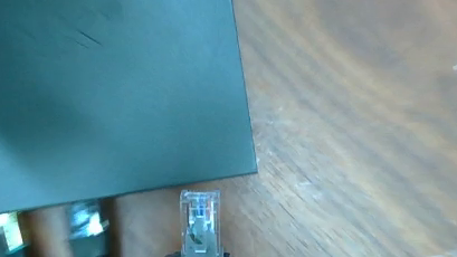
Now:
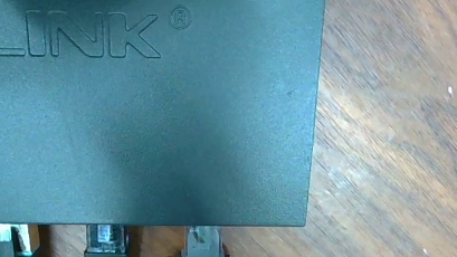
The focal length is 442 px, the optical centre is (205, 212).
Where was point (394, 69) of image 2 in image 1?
[411, 45]
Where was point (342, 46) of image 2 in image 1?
[361, 24]
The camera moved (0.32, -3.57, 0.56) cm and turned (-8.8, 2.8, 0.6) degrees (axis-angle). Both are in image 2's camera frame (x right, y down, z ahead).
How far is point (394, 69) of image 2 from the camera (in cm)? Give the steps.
Same point in image 1: (411, 45)
Lens distortion: small
With the camera's turn undone = (411, 45) rotated by (8.8, -2.8, -0.6) degrees = (397, -35)
Disparity in y = -35 - 69 = -104 px
Pixels from centre = -35 - 212 = -247 px
Depth = (focal length · move down - pixels from centre · move ahead) / disparity = (442 · (-3.57) - (-247) · 0.56) / (-104) = (-1577.94 - (-138.32)) / (-104) = -1439.62 / (-104) = 13.8 cm
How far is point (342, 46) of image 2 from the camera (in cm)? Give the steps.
Same point in image 1: (361, 24)
Lens distortion: small
With the camera's turn undone = (361, 24) rotated by (8.8, -2.8, -0.6) degrees = (346, -60)
Disparity in y = -60 - 46 = -106 px
Pixels from centre = -60 - 212 = -272 px
Depth = (focal length · move down - pixels from centre · move ahead) / disparity = (442 · (-3.57) - (-272) · 0.56) / (-106) = (-1577.94 - (-152.32)) / (-106) = -1425.62 / (-106) = 13.4 cm
